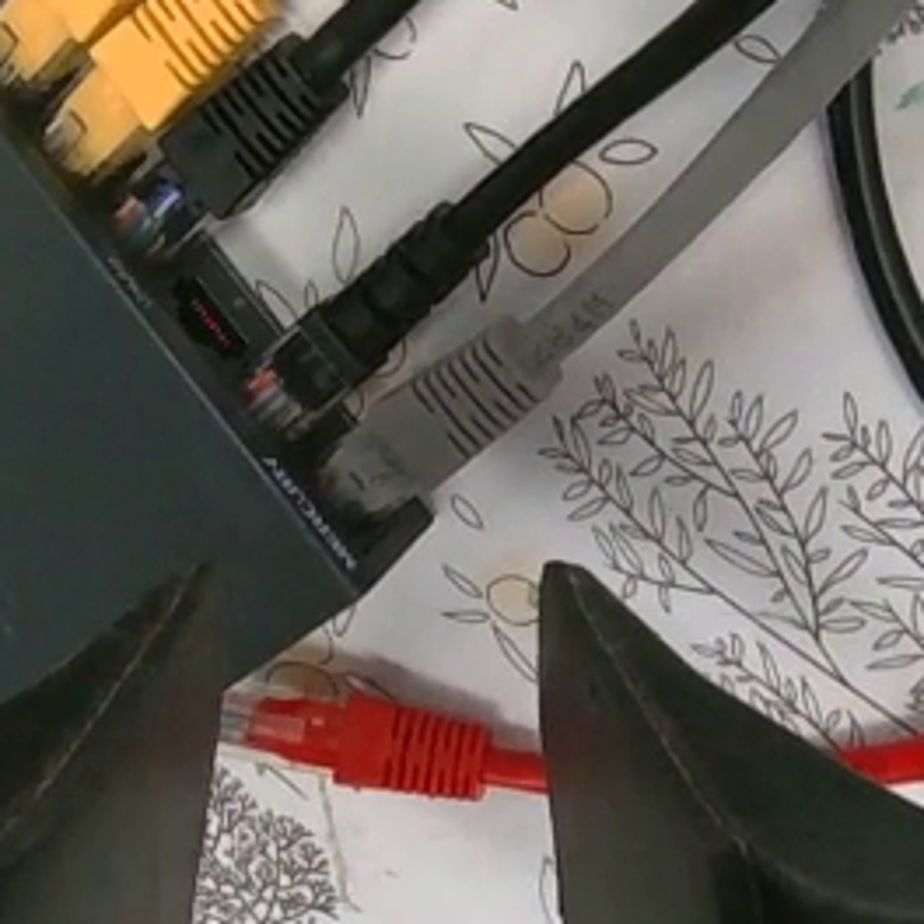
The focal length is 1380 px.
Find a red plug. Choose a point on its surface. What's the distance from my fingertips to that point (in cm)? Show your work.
Where the fingertips would meet: at (376, 595), depth ≈ 14.9 cm
Red plug: at (369, 743), depth ≈ 19.9 cm
Ahead = object depth - fingertip depth = 19.9 - 14.9 = 5.0 cm
Right of the fingertips ≈ -0.2 cm
Down from the fingertips ≈ 2.8 cm
Straight-line distance = √(ahead² + right² + down²) = √(5.0² + (-0.2)² + 2.8²) = 5.7 cm
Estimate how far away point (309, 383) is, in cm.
17.6
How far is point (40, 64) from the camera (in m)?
0.18
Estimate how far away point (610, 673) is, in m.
0.11
